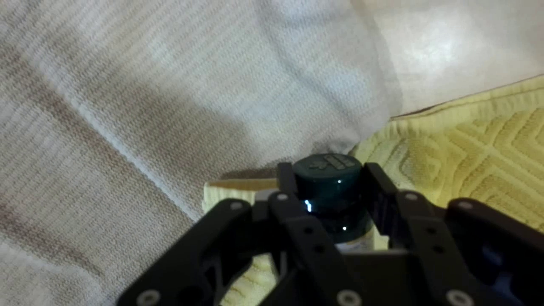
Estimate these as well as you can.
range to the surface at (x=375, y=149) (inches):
8.7
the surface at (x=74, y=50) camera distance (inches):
8.0
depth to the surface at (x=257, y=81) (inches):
8.2
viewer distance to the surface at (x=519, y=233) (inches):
4.0
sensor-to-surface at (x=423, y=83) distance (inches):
8.3
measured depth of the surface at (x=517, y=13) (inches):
7.9
